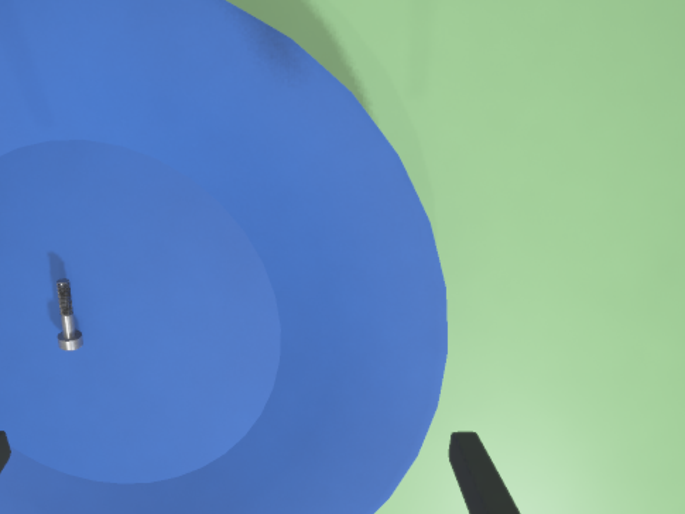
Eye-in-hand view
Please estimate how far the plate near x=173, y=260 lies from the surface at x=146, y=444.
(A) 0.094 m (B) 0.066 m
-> B
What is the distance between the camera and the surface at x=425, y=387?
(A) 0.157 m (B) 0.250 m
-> A
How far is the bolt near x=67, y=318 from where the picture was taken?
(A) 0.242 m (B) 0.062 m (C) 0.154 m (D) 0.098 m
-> C
